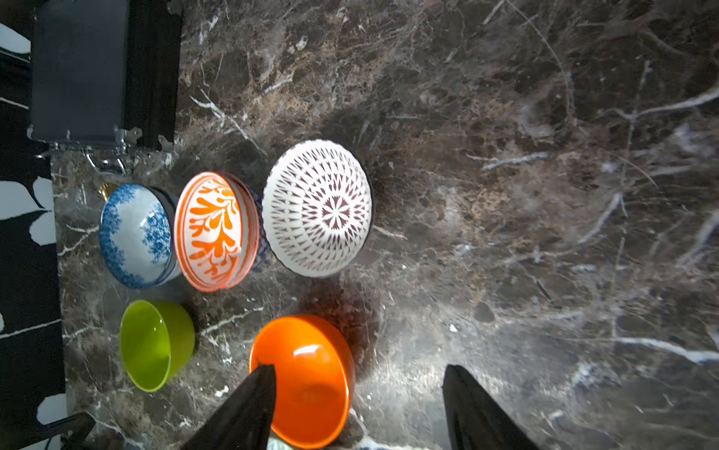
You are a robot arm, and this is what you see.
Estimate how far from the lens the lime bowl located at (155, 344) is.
Maybe 38.0cm.

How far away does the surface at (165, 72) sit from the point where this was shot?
Its depth is about 36.3cm.

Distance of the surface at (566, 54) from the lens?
Roughly 20.0cm.

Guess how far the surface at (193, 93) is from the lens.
I'd say 36.8cm.

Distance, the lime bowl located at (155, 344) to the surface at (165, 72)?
Best guess: 37.3cm.

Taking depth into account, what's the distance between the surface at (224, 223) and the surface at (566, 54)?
Roughly 36.6cm in a straight line.

